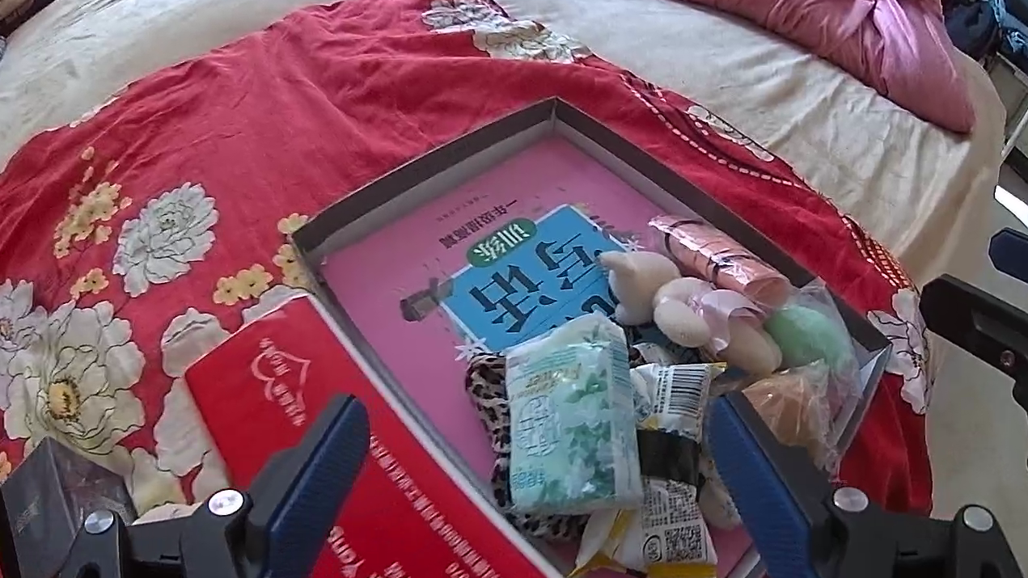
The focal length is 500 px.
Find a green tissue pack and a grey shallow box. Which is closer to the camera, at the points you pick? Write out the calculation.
Green tissue pack: pixel (570, 419), depth ≈ 18.1 cm
Grey shallow box: pixel (433, 170), depth ≈ 32.9 cm
Compare the depths: 18.1 < 32.9
Answer: green tissue pack
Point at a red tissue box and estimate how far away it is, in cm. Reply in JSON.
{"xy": [399, 539], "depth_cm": 13.6}
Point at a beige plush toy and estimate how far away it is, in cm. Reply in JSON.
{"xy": [669, 297], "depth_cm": 24.5}
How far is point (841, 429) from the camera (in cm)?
22.1
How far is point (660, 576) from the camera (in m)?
0.174
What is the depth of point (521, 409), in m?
0.200
